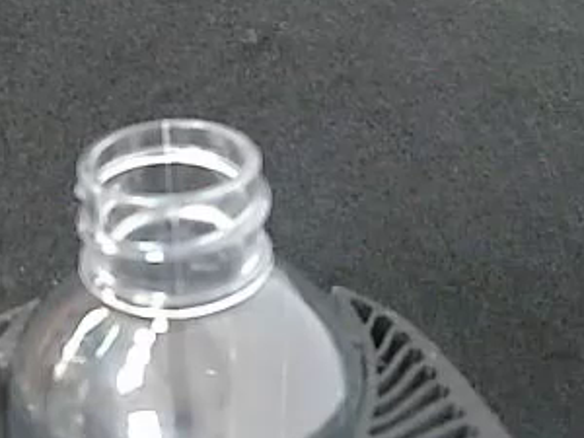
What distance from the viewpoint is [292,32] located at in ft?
0.79

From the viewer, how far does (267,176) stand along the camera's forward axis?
0.722 ft

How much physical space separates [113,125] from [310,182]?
51mm

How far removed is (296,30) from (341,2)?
0.053 ft

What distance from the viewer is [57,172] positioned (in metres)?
0.21

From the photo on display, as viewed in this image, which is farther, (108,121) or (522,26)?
(522,26)

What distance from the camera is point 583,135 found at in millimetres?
239

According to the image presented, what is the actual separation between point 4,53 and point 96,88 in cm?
2.6

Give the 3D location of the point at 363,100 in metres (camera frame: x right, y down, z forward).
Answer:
(0.018, -0.031, 0.234)

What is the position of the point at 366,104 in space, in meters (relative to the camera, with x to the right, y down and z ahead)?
(0.019, -0.030, 0.234)

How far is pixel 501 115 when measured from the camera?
23.8 centimetres

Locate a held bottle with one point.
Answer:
[172,224]

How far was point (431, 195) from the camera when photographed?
225mm

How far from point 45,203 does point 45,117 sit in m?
0.02

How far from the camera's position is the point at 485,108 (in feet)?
0.78

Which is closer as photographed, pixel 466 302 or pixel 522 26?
pixel 466 302

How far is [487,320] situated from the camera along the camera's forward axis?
21.3 cm
